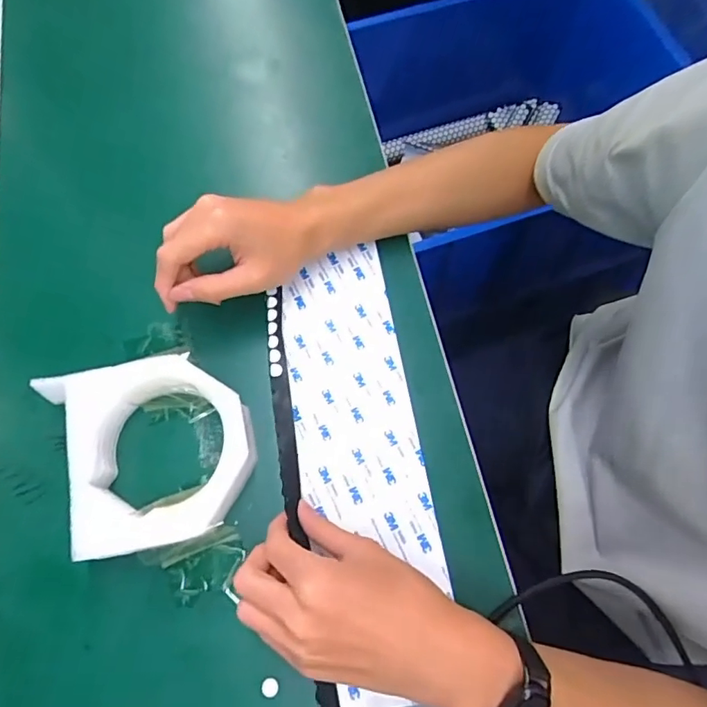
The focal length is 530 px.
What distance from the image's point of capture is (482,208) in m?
0.46

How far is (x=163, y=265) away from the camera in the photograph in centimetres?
35.8

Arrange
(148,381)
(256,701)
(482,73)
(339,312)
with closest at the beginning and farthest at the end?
(256,701), (148,381), (339,312), (482,73)

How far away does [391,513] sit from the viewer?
1.221 ft

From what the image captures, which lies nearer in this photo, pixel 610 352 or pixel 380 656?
pixel 380 656

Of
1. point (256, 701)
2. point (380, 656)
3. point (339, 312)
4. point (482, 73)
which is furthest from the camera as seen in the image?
point (482, 73)

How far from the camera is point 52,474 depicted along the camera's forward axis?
0.39 m

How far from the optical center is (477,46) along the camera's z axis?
85.6 centimetres

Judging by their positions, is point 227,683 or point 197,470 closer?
point 227,683

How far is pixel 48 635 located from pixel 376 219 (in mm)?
372

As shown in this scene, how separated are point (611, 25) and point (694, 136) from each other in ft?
2.36

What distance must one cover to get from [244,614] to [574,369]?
373 mm

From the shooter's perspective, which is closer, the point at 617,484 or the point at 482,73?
the point at 617,484

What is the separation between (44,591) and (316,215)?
32.5cm

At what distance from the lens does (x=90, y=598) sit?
35.2 centimetres

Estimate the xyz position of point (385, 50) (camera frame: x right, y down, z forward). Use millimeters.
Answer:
(52, -486, 843)

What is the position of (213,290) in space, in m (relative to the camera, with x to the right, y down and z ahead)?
(-0.099, -0.045, 0.374)

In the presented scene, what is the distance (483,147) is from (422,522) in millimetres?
303

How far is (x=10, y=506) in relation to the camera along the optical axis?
381mm

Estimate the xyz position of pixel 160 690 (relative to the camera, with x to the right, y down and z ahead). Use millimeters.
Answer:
(-123, 215, 336)

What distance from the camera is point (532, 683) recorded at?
0.28 meters

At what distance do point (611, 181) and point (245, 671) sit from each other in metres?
0.40

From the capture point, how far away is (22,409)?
0.41 meters
